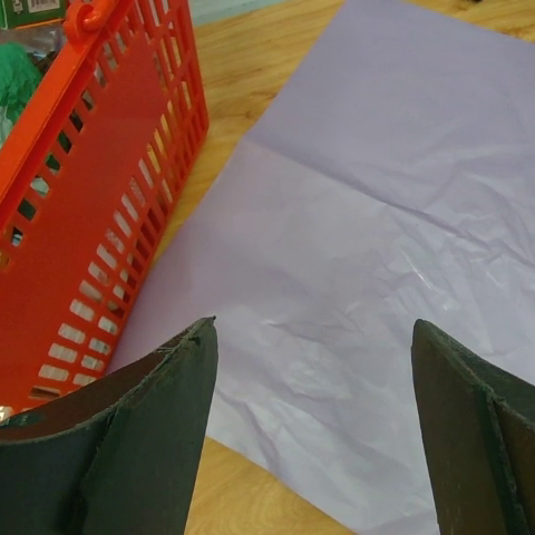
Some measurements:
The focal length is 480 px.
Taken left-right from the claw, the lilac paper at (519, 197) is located 19.9cm to the right.
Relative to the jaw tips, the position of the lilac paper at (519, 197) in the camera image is higher.
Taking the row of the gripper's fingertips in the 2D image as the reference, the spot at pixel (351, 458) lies below it.
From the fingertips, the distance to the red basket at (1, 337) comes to 21.2cm.
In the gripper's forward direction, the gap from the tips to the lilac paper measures 27.3cm.
